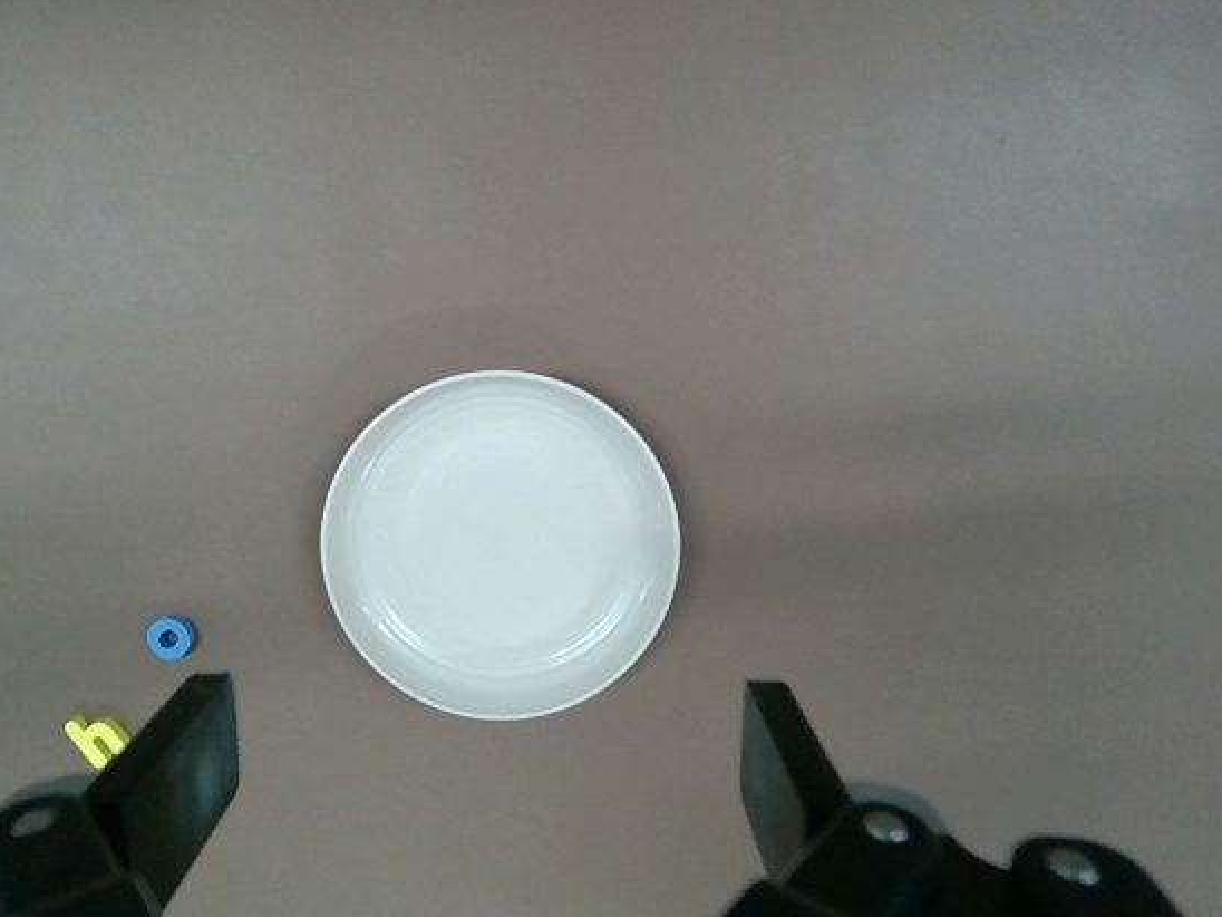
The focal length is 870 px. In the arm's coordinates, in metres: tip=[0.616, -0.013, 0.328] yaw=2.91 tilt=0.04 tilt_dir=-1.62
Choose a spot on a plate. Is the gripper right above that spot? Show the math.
Plate: pixel (500, 543)
Going straight down, the gripper lands at: (534, 447)
Gap right in the image: about -0.020 m
Gap up in the image: about -0.056 m
Image right, in the arm's axes = (cos(yaw), sin(yaw)) = (cos(2.91), sin(2.91)) = (-0.973, 0.230)
Image up, in the arm's axes = (-sin(yaw), cos(yaw)) = (-0.230, -0.973)
Move = gap right * image right + gap up * image up = -0.020 * (-0.973, 0.230) + (-0.056) * (-0.230, -0.973) = (0.032, 0.050) m
New position = tip + move = (0.616, -0.013) + (0.032, 0.050) = (0.648, 0.037) m
Length of the move = sqrt(0.032^2 + 0.050^2) = 0.059 m
Lined up (within 0.02 m)? 0.059 >= 0.02, so no
